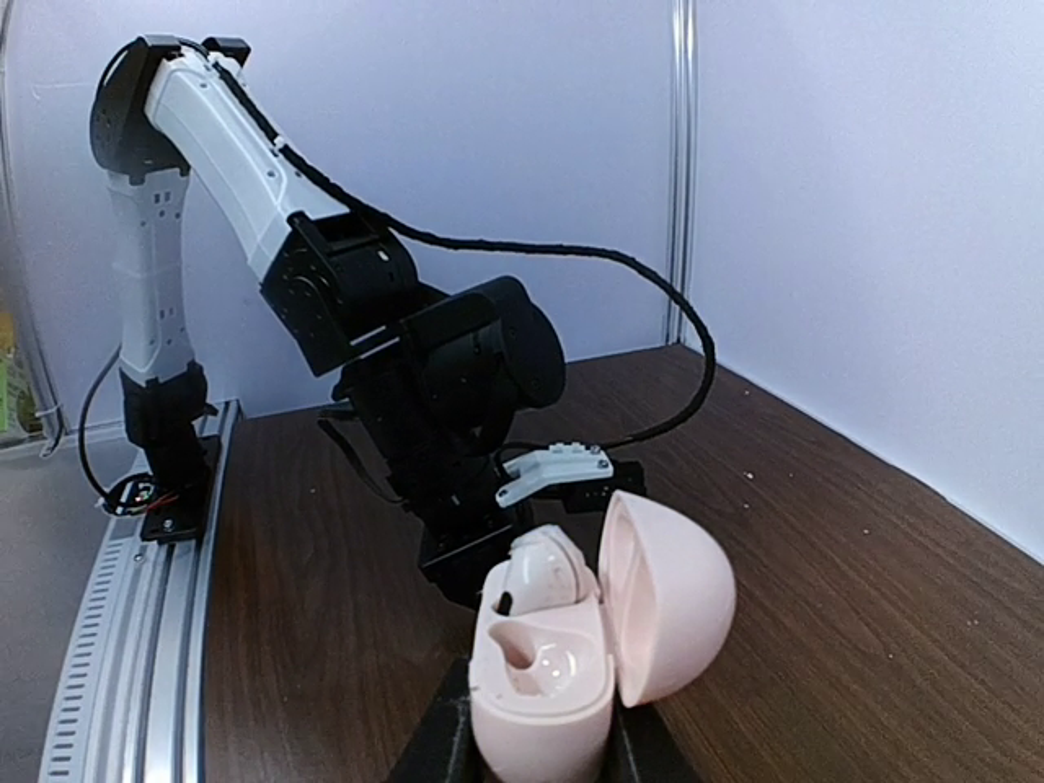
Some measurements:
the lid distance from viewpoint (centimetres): 7
